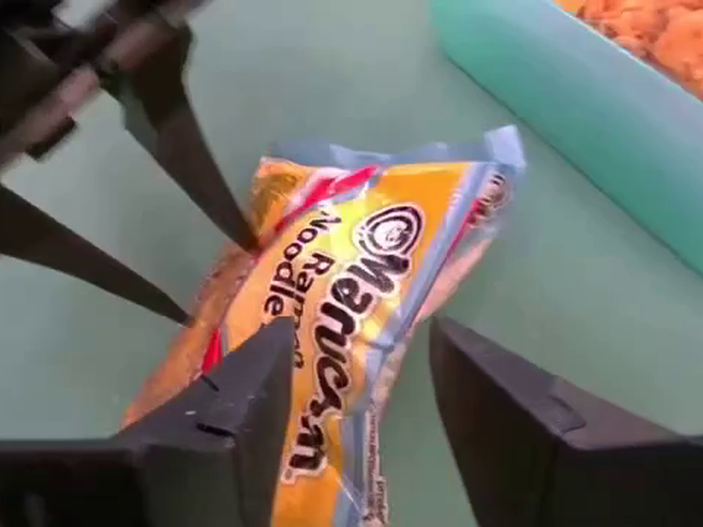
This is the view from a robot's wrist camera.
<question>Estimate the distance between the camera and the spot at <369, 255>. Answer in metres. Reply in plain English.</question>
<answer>Measured from the camera, the spot at <369, 255> is 0.137 m away.</answer>
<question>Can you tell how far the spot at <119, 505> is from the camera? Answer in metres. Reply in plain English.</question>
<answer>Measured from the camera, the spot at <119, 505> is 0.036 m away.</answer>
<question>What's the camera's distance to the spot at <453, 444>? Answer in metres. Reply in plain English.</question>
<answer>By my estimate, the spot at <453, 444> is 0.094 m from the camera.</answer>
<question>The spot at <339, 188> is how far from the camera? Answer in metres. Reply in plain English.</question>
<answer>The distance between the lens and the spot at <339, 188> is 0.159 m.</answer>
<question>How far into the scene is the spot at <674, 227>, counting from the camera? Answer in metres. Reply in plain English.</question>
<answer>The distance between the lens and the spot at <674, 227> is 0.157 m.</answer>
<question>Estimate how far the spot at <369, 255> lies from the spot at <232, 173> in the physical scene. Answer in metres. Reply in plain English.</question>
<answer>The segment joining the spot at <232, 173> and the spot at <369, 255> has a length of 0.122 m.</answer>
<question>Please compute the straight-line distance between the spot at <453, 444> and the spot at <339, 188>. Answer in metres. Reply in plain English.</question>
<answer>The Euclidean distance from the spot at <453, 444> to the spot at <339, 188> measures 0.092 m.</answer>
